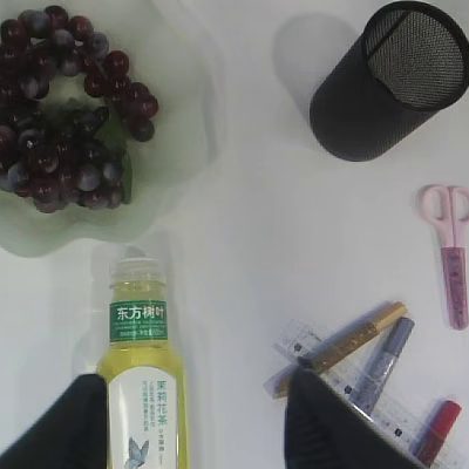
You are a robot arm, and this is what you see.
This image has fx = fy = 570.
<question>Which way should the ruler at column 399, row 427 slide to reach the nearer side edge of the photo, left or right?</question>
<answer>right</answer>
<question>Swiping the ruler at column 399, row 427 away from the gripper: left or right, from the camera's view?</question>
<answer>right</answer>
